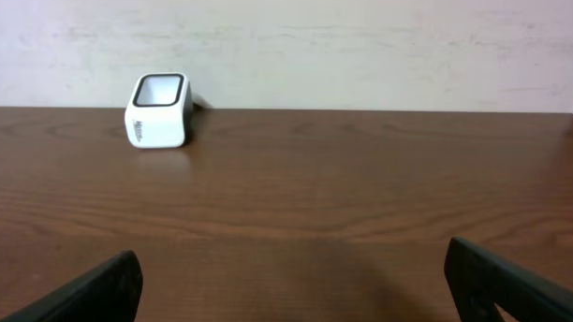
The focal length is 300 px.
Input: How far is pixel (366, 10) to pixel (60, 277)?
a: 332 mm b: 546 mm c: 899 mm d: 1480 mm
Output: b
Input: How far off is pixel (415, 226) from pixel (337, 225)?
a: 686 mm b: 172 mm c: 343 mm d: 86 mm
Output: d
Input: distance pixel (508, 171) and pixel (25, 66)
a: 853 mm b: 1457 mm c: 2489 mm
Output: a
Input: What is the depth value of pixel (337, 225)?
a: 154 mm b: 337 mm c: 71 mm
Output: b
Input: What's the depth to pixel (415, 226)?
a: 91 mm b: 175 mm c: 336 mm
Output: c
